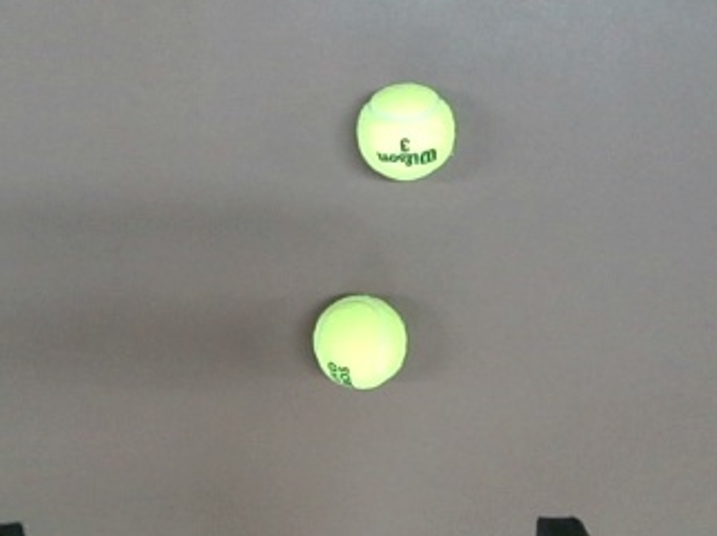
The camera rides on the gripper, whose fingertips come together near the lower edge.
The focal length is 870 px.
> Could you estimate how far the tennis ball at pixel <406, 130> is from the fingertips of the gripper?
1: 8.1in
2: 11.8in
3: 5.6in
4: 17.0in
4
